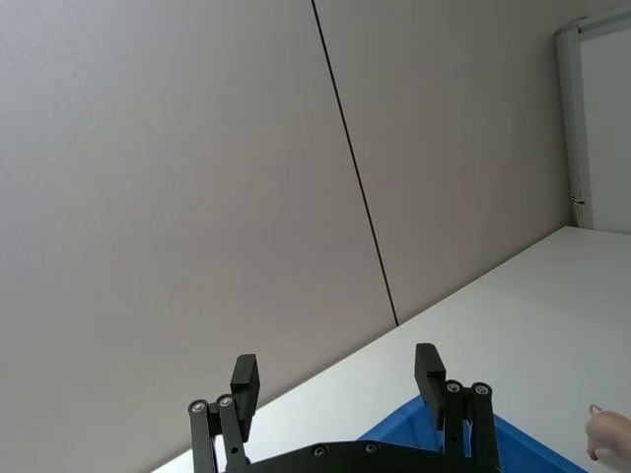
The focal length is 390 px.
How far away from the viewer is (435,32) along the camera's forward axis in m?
0.562

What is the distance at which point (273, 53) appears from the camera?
46.7 cm

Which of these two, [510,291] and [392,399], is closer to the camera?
[392,399]

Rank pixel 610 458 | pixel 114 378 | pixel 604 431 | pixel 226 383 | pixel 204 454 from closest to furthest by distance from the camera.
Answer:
pixel 204 454, pixel 604 431, pixel 610 458, pixel 114 378, pixel 226 383

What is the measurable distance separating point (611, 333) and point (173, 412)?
1.787ft

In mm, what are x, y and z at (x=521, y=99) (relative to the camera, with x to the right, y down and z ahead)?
(347, -224, 656)

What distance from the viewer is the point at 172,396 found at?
0.470 metres

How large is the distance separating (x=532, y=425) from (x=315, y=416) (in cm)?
24.0

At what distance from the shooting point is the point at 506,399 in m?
0.424

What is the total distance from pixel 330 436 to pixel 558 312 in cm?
35.1

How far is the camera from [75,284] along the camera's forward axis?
408 mm

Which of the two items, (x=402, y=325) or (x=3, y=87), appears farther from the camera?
(x=402, y=325)

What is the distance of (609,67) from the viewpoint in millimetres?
601

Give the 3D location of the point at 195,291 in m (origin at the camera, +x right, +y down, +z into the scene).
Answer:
(-0.146, 0.073, 0.466)

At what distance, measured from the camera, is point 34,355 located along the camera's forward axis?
0.400m

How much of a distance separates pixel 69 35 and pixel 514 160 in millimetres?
658

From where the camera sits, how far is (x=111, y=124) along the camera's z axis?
0.403 m

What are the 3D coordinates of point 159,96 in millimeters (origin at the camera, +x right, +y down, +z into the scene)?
(-171, -146, 419)

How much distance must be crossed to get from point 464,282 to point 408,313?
0.409 ft

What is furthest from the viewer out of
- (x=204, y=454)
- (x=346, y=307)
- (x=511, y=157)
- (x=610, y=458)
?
(x=511, y=157)

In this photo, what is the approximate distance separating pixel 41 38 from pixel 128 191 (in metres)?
0.161

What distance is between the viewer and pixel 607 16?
0.581 meters

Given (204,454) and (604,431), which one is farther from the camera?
(604,431)
